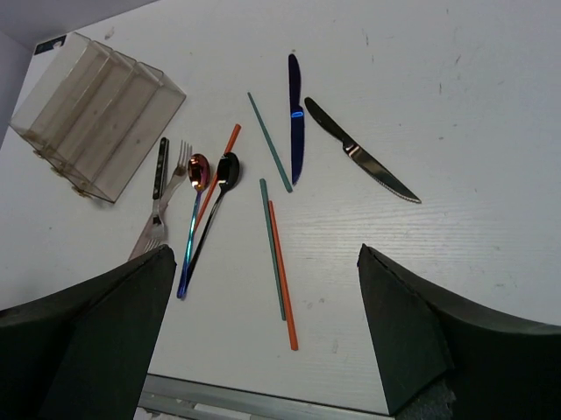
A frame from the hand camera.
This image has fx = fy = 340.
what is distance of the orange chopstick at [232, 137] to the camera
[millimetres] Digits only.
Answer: 512
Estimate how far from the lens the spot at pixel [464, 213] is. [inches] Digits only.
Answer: 14.2
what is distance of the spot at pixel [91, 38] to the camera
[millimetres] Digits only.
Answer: 763
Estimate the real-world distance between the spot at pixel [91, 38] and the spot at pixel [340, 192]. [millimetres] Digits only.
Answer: 708
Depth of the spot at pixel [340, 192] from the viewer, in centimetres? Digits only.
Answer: 42.3
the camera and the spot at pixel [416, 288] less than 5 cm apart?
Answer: No.
